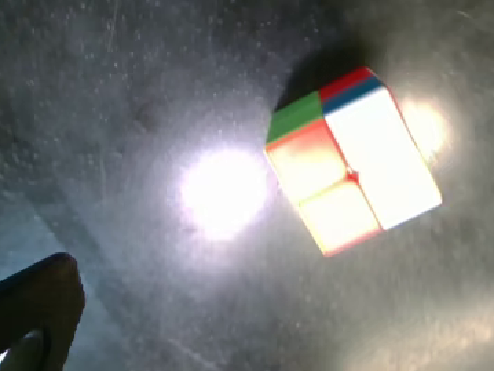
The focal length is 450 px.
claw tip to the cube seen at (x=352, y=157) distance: 72 mm
